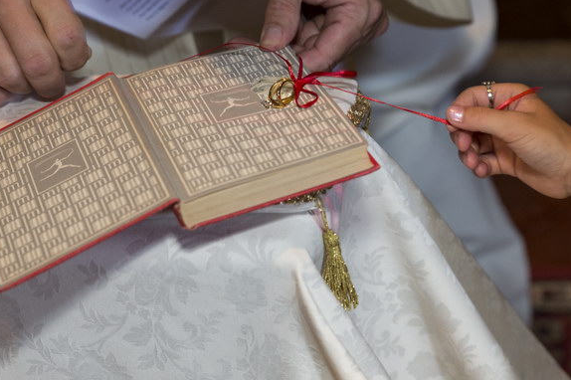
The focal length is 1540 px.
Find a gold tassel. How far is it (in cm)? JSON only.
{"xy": [335, 265], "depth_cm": 101.3}
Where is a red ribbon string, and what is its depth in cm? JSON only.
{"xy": [339, 75], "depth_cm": 112.3}
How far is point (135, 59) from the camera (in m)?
1.393
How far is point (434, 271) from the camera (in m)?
1.057
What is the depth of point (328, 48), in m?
1.186
